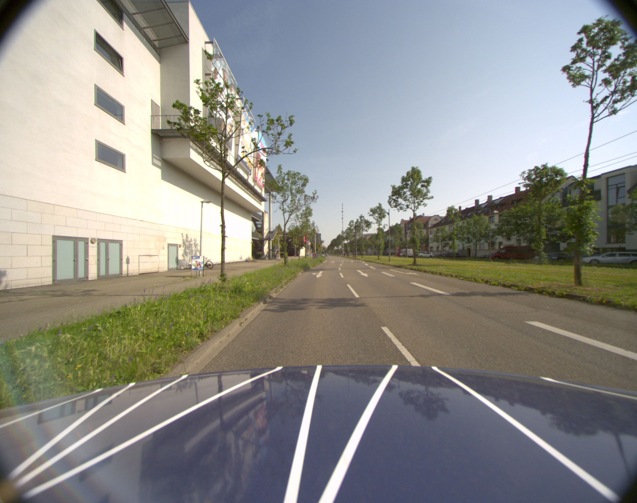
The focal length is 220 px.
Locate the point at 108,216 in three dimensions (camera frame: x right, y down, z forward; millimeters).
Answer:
(-11796, -2115, 12473)

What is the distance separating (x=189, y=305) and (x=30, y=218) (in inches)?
363

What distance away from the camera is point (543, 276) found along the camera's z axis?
40.7 ft

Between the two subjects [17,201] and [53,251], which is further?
[53,251]

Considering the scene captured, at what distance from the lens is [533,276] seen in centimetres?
1151

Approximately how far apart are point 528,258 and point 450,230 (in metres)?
37.6

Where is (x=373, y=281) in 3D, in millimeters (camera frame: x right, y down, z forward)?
(2952, 1523, 12244)

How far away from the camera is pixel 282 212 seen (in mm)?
18755

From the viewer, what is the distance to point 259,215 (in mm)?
45407

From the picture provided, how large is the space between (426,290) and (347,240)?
6591cm

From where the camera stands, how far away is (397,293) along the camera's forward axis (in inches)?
349

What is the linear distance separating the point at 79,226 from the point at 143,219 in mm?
4095

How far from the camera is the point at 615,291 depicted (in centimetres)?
775

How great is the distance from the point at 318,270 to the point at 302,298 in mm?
12592

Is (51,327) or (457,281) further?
(457,281)

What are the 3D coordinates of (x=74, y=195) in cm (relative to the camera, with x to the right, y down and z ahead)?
(-1184, -283, 1081)

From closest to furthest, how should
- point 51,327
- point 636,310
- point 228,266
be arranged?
1. point 51,327
2. point 636,310
3. point 228,266

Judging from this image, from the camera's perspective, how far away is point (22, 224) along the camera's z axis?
892 centimetres

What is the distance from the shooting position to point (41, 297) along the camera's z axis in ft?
25.6

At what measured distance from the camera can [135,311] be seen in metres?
5.28

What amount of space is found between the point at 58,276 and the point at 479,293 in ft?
59.1

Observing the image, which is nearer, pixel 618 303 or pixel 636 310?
pixel 636 310

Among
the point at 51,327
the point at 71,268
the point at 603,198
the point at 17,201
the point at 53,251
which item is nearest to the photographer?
the point at 51,327
